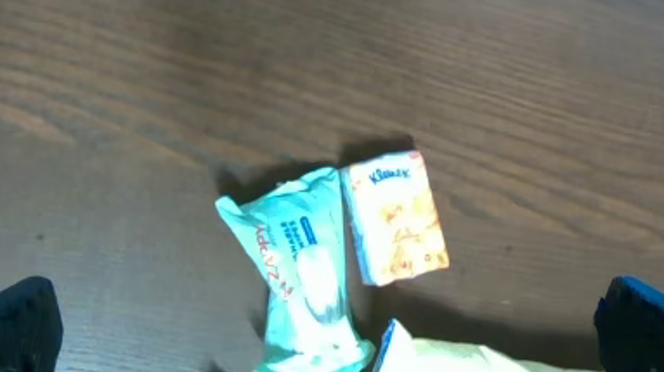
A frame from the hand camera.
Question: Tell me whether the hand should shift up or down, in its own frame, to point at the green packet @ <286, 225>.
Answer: Down

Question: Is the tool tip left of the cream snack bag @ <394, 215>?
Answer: Yes

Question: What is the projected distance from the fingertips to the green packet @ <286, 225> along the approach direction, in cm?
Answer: 18.5 cm

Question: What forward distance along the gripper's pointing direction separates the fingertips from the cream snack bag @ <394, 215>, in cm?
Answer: 20.5 cm

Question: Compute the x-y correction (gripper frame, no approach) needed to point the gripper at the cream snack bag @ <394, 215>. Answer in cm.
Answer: 4.2 cm to the right, 13.1 cm down

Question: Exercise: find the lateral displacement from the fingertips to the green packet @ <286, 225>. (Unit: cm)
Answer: 2.0 cm to the left

